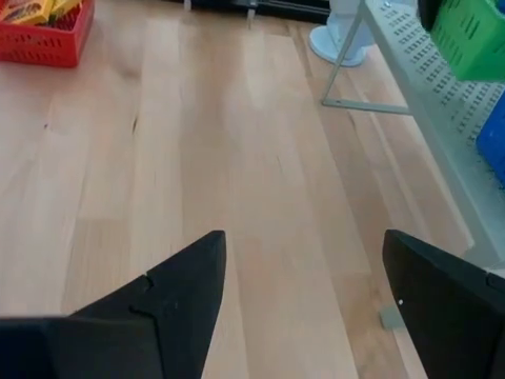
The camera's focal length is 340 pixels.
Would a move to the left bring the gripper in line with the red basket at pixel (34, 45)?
Yes.
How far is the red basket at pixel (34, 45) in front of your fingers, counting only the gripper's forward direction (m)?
0.322 m.
